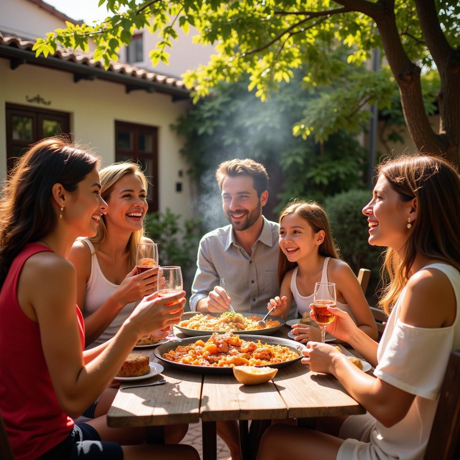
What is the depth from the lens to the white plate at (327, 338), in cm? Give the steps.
Edge pixels: (287, 335), (336, 339)
Actual size parallel to the image plane ≈ 27.6 cm
Size in pixels = √((336 − 287)² + (339 − 335)²) = 49 px
Focal length ≈ 490 px
Distance from the camera = focal length × actual size / size in pixels = 490 × 27.6 / 49 = 276.0 cm
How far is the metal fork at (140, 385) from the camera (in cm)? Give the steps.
Edge pixels: (120, 389), (166, 381)
Actual size parallel to the image plane ≈ 20.0 cm
Size in pixels = √((166 − 120)² + (389 − 381)²) = 47 px
Distance from the camera = focal length × actual size / size in pixels = 490 × 20.0 / 47 = 208.5 cm
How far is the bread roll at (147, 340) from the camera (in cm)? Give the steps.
Edge pixels: (136, 345), (157, 339)
Actual size parallel to the image plane ≈ 11.9 cm
Size in pixels = √((157 − 136)² + (345 − 339)²) = 22 px
Distance from the camera = focal length × actual size / size in pixels = 490 × 11.9 / 22 = 265.0 cm
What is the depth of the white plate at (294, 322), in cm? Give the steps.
Edge pixels: (285, 324), (300, 320)
Actual size parallel to the image plane ≈ 9.6 cm
Size in pixels = √((300 − 285)² + (324 − 320)²) = 16 px
Distance from the camera = focal length × actual size / size in pixels = 490 × 9.6 / 16 = 294.0 cm
